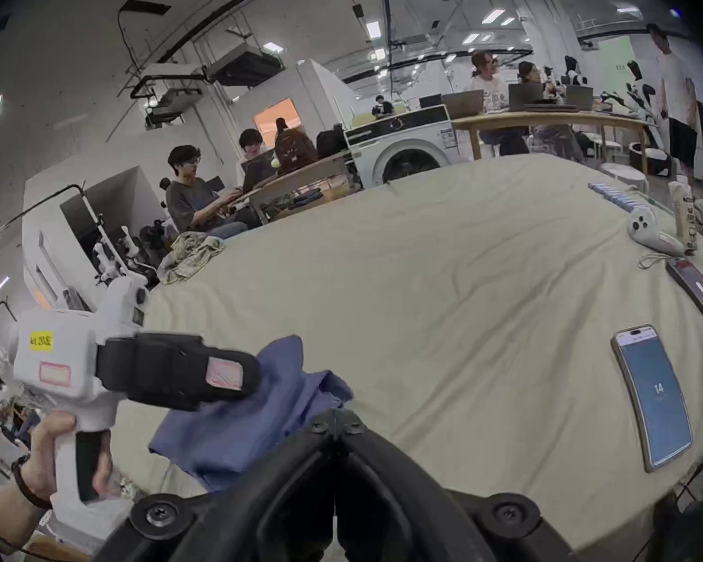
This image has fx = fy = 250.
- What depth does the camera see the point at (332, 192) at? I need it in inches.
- 79 inches.
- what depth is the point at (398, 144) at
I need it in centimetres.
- 125 centimetres.
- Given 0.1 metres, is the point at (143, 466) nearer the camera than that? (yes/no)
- No.
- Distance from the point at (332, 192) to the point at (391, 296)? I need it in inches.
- 72 inches.
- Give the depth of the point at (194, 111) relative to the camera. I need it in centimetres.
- 451 centimetres.
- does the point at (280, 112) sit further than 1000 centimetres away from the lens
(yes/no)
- No.
